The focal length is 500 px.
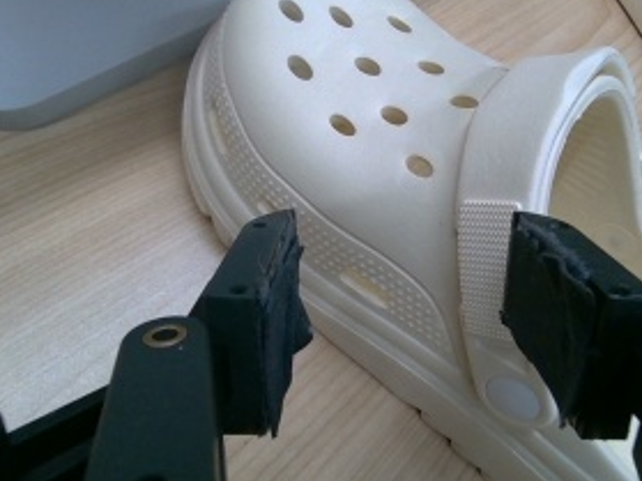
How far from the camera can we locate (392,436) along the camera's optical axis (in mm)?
180

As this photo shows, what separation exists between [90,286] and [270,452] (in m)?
0.08

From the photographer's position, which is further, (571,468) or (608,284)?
(571,468)

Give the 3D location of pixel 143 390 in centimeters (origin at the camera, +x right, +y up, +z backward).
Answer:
(-2.1, -1.8, -6.2)

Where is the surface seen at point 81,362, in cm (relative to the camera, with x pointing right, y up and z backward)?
(-7.7, -4.0, -16.7)

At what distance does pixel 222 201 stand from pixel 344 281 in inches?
2.08

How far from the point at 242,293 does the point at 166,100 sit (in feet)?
0.54

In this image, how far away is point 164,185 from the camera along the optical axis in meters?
0.20

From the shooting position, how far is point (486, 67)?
0.531 ft

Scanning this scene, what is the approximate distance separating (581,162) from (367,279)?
86mm

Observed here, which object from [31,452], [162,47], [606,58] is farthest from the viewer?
[162,47]

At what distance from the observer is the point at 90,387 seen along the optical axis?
0.538ft

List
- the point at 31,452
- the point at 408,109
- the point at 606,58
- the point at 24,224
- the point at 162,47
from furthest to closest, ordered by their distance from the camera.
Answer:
1. the point at 162,47
2. the point at 24,224
3. the point at 408,109
4. the point at 606,58
5. the point at 31,452

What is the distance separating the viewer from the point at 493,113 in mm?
130

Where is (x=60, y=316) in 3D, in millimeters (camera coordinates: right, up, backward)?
(-86, -25, -171)

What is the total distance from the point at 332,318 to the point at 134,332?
0.11 m

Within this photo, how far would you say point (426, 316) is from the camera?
148 millimetres

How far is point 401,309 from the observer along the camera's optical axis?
15.3cm

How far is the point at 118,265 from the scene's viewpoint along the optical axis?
18.2 centimetres

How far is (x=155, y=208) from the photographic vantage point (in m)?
0.19

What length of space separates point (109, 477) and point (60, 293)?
0.461ft

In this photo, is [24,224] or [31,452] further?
[24,224]

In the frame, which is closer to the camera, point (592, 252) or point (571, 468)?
point (592, 252)
